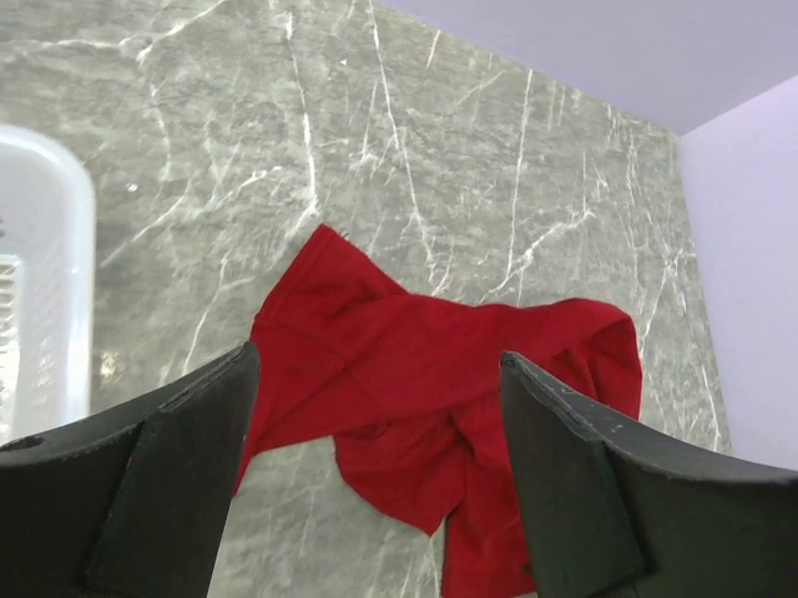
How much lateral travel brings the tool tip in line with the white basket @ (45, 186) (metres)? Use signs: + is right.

-0.19

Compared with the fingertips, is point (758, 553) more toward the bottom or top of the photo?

bottom

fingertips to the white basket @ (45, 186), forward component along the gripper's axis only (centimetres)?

13

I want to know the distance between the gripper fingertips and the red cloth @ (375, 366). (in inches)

11

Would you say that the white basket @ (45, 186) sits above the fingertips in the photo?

yes

